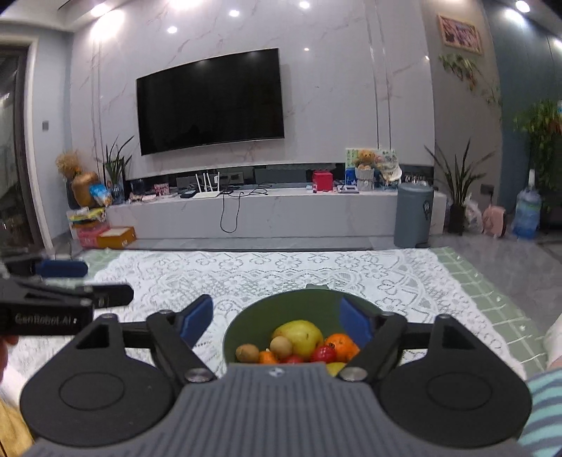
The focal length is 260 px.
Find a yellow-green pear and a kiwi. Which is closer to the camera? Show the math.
Yellow-green pear: pixel (298, 334), depth ≈ 31.1 cm
Kiwi: pixel (247, 353), depth ≈ 28.2 cm
Compare the depths: 28.2 < 31.1
Closer: kiwi
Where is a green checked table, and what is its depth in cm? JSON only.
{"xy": [481, 293], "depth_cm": 41.4}
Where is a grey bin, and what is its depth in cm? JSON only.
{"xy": [412, 214], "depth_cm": 149.0}
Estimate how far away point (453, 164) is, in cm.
173.4
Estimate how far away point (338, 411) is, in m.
0.04
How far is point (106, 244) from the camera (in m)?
1.90
